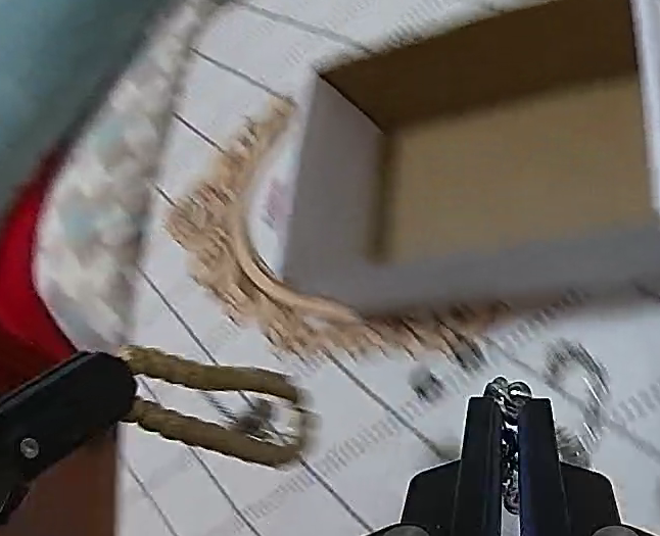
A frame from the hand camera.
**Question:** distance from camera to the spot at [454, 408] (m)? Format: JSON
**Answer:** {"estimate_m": 0.298}

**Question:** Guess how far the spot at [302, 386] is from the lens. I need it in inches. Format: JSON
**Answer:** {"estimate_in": 14.3}

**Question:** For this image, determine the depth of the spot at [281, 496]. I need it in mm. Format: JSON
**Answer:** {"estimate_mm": 350}

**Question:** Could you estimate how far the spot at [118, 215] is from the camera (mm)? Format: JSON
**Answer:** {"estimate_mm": 563}

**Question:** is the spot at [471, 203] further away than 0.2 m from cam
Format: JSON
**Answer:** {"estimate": true}

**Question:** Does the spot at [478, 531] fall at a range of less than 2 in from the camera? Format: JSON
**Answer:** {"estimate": false}

